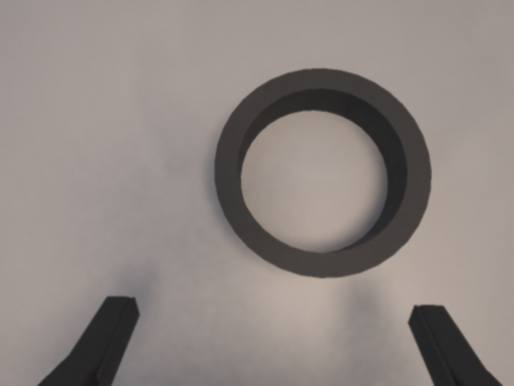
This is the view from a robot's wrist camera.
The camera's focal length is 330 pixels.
**how much do we translate the arm in the plane normal to the approach direction to target the roll of tape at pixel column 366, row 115
Measure in centimetres.**
4.6 centimeters to the right, 4.6 centimeters up

**how much do we translate the arm in the plane normal to the approach direction to target point column 285, row 133
Measure in centimetres.**
0.7 centimeters to the right, 3.3 centimeters up

**how much do we translate the arm in the plane normal to the approach direction to target point column 312, row 1
Measure in centimetres.**
2.2 centimeters to the right, 9.3 centimeters up

**how much do we translate the arm in the plane normal to the approach direction to target point column 365, row 352
Measure in centimetres.**
4.5 centimeters to the right, 4.8 centimeters down

